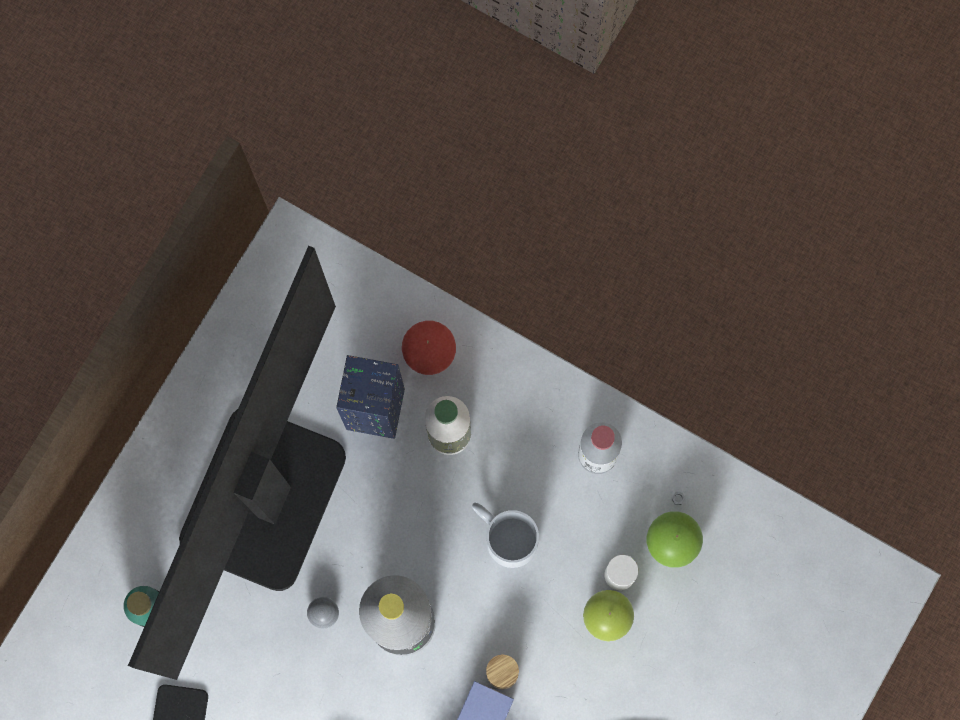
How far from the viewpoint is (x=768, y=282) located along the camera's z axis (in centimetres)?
368.3

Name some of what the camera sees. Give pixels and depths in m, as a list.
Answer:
- monitor (248, 490): 2.631 m
- box (370, 396): 2.747 m

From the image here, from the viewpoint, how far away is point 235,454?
2.551m

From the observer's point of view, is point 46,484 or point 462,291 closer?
point 46,484

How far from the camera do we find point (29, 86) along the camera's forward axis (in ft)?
12.348

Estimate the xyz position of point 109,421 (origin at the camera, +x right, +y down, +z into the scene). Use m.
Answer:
(-0.519, 0.086, 2.992)

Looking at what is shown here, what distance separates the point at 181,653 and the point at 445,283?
1137 millimetres

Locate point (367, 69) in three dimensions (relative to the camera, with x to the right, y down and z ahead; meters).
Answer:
(-0.198, -0.512, 3.763)

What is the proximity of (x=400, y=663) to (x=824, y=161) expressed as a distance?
1341mm

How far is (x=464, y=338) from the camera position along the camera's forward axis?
294.9 centimetres

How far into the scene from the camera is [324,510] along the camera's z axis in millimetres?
2898

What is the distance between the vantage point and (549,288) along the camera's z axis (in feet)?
12.090

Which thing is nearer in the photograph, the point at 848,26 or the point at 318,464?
the point at 318,464

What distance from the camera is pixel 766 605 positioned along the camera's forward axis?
2.876 meters

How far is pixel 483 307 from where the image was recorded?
12.074 ft

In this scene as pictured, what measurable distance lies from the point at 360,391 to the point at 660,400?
1010mm

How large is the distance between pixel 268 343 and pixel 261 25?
55.02 inches

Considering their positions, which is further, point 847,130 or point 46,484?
point 847,130
